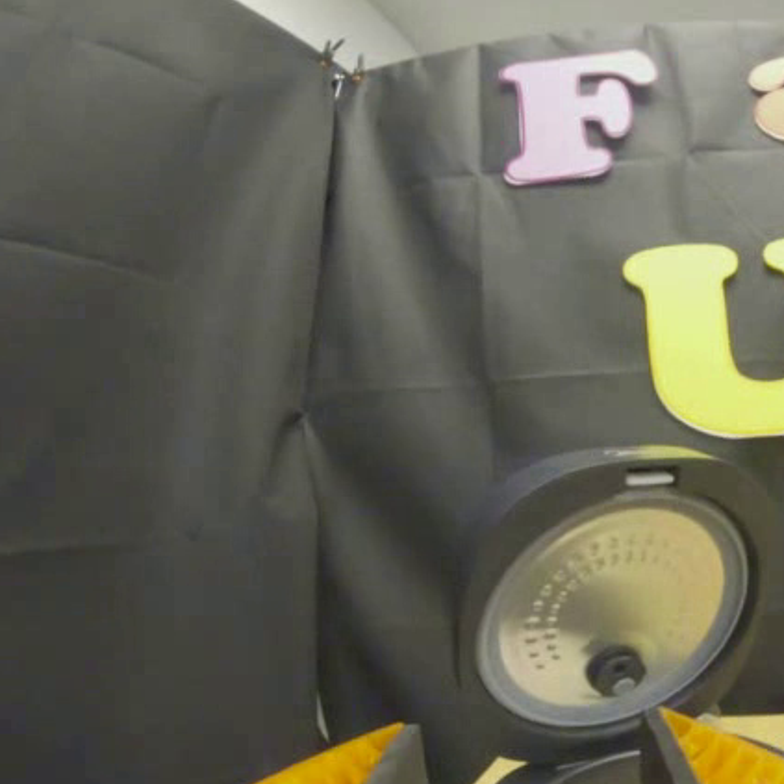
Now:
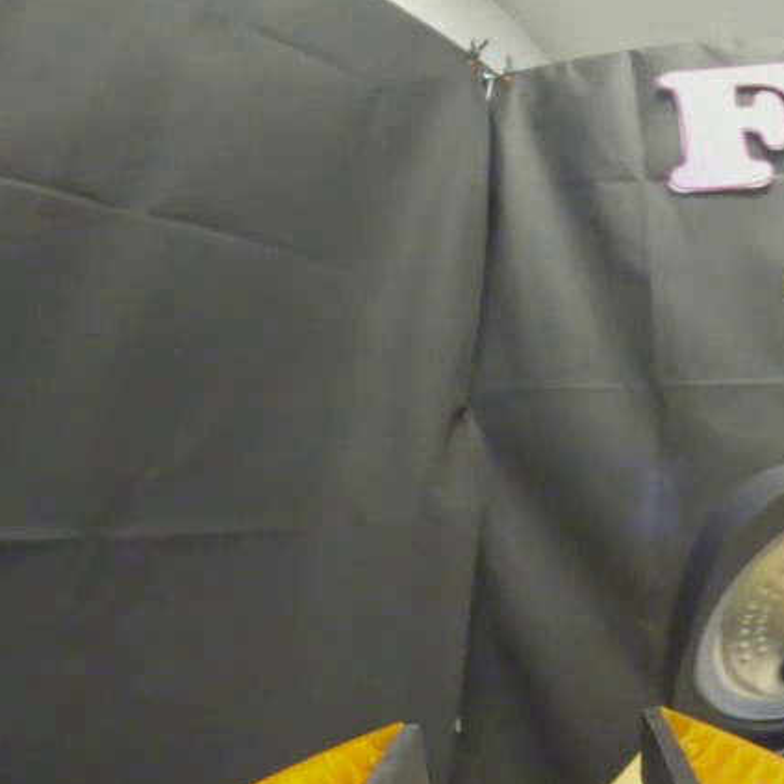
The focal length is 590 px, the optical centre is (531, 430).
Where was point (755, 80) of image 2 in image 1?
[600, 68]
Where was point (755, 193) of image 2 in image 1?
[592, 182]
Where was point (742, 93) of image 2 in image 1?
[585, 82]
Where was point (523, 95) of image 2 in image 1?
[368, 94]
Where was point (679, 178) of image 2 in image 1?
[515, 170]
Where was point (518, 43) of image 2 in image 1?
[382, 42]
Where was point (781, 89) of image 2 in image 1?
[626, 76]
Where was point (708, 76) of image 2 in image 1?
[553, 67]
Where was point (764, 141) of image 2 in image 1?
[604, 129]
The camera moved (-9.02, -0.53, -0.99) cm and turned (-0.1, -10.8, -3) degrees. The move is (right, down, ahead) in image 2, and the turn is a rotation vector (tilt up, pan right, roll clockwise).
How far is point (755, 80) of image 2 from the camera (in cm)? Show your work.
Same point in image 1: (600, 68)
Lens distortion: too large to triangulate
Depth by eye ≈ 91.9 cm
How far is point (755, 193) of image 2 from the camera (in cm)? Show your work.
Same point in image 1: (592, 182)
Lens distortion: too large to triangulate
Depth by eye ≈ 89.6 cm
